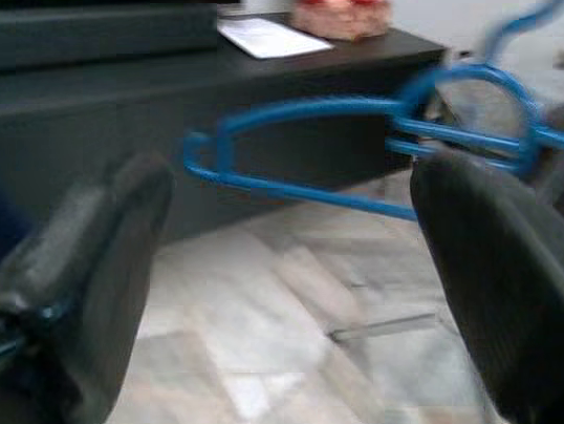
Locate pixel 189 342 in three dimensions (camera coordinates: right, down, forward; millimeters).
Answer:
(-203, 284, 914)

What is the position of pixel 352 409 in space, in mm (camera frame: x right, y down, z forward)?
(139, 390, 823)

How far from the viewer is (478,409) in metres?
0.84

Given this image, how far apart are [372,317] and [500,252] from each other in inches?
39.40

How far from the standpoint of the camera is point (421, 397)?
0.85 meters

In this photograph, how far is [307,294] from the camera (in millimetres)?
1062

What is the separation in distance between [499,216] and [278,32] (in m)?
0.98

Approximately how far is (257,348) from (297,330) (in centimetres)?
10.6

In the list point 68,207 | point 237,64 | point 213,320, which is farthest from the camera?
point 213,320

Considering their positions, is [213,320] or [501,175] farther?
[213,320]

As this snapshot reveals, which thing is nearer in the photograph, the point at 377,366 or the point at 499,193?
the point at 499,193

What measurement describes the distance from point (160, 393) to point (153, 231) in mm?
843

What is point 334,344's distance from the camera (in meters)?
0.94

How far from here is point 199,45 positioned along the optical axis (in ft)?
2.67

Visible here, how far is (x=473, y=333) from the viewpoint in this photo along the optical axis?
0.244 feet

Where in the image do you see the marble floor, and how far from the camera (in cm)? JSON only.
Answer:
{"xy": [295, 326], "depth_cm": 97.3}

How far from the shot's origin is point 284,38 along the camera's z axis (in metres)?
0.92

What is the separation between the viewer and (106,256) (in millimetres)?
62
